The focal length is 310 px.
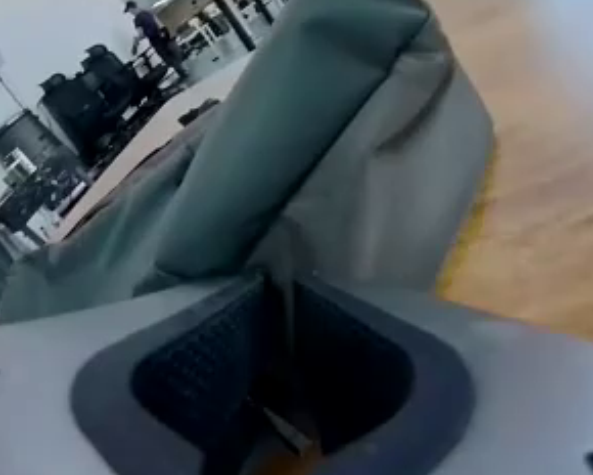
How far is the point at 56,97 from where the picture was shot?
8.127ft

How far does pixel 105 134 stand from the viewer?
301.9 cm

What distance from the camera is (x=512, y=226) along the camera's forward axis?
150 mm

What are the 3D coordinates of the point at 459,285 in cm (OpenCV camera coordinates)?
(8.1, 2.8, 15.3)

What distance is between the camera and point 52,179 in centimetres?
136.6

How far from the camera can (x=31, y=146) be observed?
7.634 feet

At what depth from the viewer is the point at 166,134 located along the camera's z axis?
68.5 cm

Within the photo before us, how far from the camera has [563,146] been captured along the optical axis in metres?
0.148

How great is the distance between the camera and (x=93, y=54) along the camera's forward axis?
8.872 ft

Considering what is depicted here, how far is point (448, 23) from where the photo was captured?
0.302m
